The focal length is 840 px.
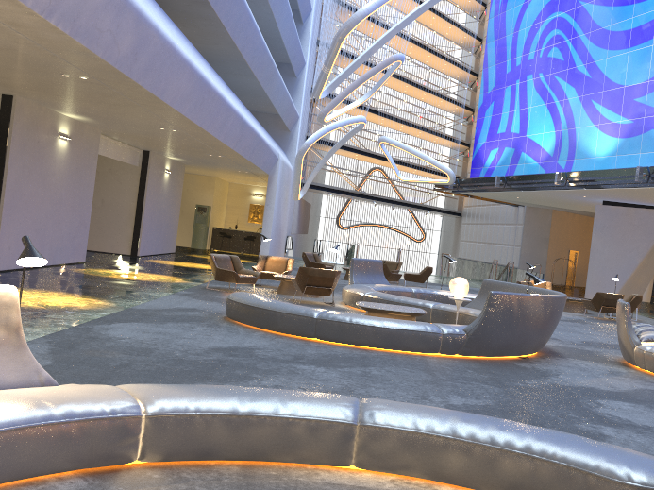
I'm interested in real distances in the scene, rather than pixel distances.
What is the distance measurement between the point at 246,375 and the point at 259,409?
322cm

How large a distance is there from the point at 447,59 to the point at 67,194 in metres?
41.1

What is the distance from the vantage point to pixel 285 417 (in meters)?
5.37

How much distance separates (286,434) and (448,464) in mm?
1048

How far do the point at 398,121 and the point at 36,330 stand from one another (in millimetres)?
43906

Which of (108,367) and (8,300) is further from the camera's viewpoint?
(108,367)

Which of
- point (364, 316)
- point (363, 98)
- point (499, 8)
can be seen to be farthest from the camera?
point (499, 8)

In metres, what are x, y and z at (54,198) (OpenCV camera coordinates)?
(-6.13, -1.05, 19.31)

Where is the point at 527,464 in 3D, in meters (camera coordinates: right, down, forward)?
(1.22, 1.33, 5.03)

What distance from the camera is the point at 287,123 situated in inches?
1468

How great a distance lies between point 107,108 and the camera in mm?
16895

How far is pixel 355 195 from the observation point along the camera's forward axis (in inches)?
1939

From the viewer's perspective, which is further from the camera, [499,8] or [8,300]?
[499,8]

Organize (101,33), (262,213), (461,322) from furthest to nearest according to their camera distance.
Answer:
1. (262,213)
2. (461,322)
3. (101,33)

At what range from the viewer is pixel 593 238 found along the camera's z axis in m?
33.8

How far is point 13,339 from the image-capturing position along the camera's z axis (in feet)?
17.1

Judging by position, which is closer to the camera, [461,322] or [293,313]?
[293,313]

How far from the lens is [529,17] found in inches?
1480

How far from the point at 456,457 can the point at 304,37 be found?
119ft

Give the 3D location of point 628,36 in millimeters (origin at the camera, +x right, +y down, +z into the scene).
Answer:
(11087, -7664, 29951)

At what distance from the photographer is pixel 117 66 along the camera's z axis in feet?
39.0

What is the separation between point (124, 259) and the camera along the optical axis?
83.3 feet

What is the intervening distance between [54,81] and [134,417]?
1030 cm
